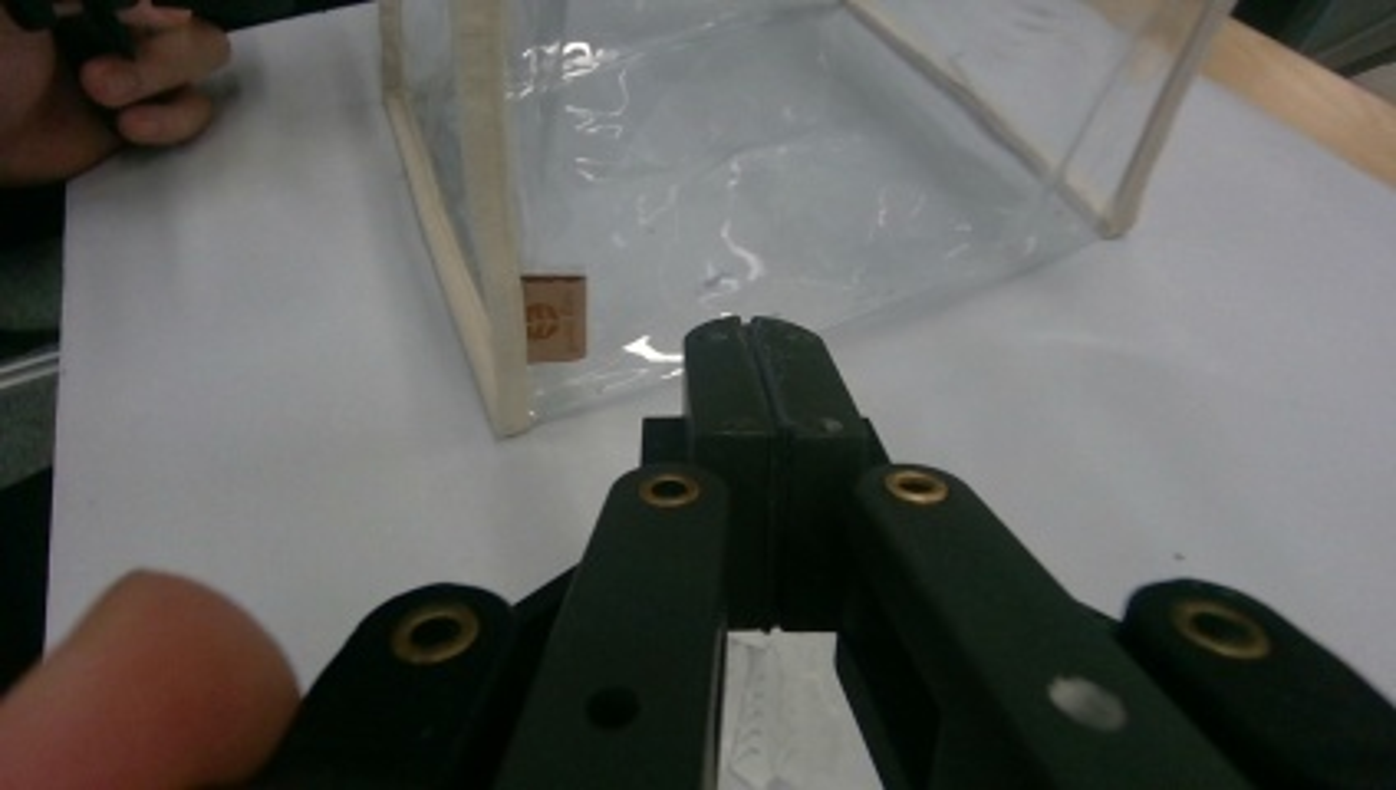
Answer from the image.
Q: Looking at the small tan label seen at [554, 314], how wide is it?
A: 0.015 m, roughly.
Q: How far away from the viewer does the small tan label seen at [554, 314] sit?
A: 0.200 m.
